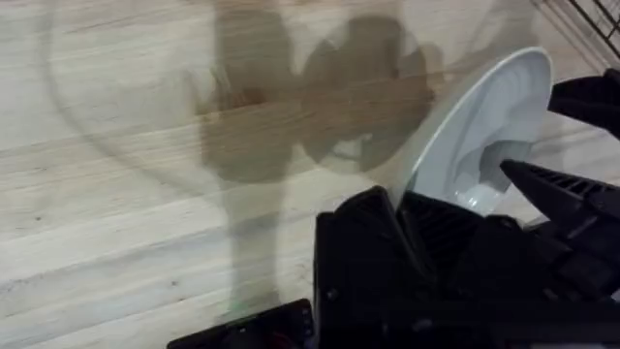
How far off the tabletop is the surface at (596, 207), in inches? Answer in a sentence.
Relative to the tabletop, the height of the surface at (596, 207) is 9.6 in.
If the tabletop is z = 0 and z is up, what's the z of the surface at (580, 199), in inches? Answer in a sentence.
Measured up from the tabletop, the surface at (580, 199) is at 9.3 in.
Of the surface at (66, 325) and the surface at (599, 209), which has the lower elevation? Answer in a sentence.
The one that's lower is the surface at (66, 325).
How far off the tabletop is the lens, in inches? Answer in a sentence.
The camera is 15.1 in above the tabletop.
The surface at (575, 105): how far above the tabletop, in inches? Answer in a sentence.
Measured up from the tabletop, the surface at (575, 105) is at 6.6 in.
